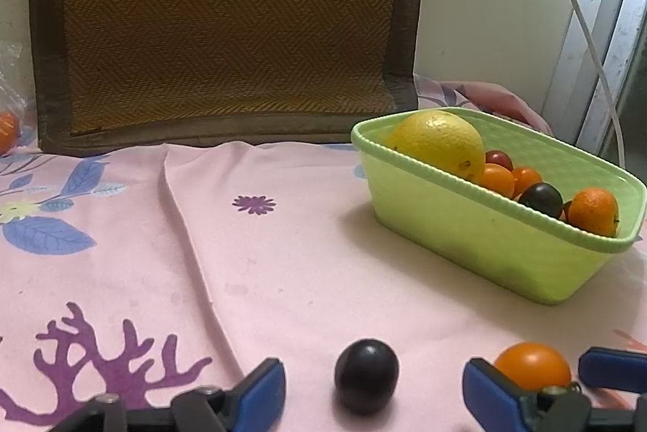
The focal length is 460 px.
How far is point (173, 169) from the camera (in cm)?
25.9
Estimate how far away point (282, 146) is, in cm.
34.6
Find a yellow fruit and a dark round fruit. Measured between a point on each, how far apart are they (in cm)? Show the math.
Yellow fruit: pixel (435, 137), depth ≈ 24.9 cm
Dark round fruit: pixel (367, 367), depth ≈ 14.9 cm
Difference across the image ≈ 11.0 cm
Depth difference = 24.9 − 14.9 = 10.0 cm
Straight-line distance = √(difference across the image² + depth difference²) = √(11.0² + 10.0²) = 14.9 cm
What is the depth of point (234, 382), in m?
0.15
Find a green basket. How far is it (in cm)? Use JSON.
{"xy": [507, 242], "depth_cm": 21.7}
